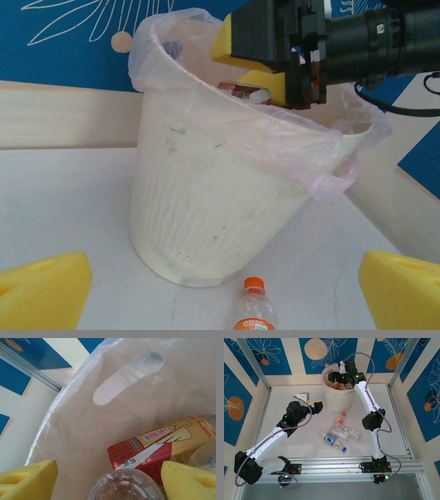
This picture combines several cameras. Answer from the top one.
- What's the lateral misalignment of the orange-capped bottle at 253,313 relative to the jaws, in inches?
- Should be 1.5 in to the right.
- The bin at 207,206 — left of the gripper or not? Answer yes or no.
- yes
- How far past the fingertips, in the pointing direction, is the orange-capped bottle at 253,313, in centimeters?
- It's 15.6 cm.
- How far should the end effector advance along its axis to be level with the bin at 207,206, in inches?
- Roughly 6.2 in ahead of the tips.
